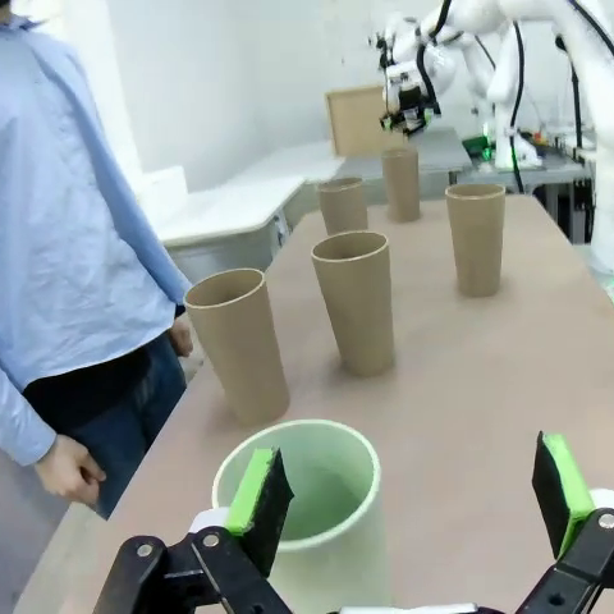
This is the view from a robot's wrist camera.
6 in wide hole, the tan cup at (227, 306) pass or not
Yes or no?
yes
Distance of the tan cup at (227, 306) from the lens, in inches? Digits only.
17
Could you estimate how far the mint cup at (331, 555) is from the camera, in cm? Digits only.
20
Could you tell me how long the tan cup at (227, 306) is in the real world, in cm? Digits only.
17
